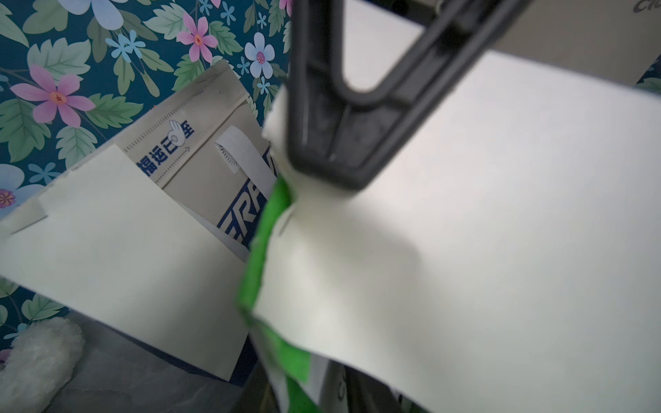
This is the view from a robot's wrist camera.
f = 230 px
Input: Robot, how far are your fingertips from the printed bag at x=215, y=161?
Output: about 16.9 cm
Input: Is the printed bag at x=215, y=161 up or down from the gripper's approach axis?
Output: up
